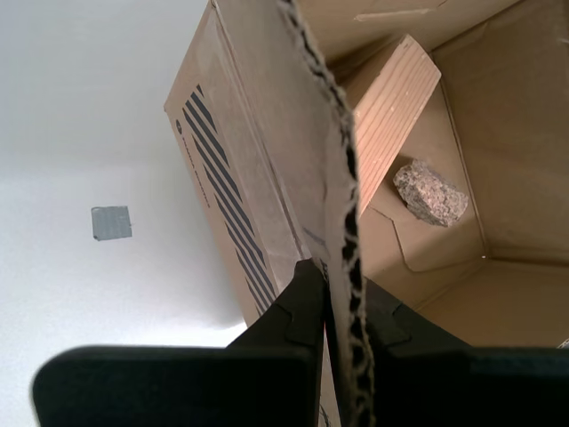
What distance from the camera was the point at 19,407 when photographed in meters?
0.195

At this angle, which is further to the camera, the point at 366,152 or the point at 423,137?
the point at 423,137

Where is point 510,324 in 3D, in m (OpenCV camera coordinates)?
(0.162, 0.082, 0.258)

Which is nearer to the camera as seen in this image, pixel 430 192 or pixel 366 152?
pixel 366 152

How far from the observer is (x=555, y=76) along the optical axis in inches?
10.38

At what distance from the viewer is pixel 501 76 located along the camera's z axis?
29.3cm

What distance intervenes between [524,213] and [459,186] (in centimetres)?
6.1

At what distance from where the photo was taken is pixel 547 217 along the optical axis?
0.301 metres

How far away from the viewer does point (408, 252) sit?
1.029 feet

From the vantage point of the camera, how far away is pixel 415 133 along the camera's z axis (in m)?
0.321

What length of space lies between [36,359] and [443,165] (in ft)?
1.150

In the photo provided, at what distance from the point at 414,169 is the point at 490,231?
13.7 cm

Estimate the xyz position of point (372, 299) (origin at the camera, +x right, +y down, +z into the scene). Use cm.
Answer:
(1.7, 1.8, 7.5)

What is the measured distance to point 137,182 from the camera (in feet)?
0.724

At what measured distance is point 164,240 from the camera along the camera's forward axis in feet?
0.750

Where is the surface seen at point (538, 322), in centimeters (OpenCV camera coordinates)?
(17.8, 7.9, 25.2)

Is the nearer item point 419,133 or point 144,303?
point 144,303

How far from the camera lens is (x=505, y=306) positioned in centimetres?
28.1

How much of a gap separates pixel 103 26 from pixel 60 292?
6.35 inches

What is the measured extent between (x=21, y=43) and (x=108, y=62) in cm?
4.3

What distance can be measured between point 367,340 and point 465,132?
1.088 ft
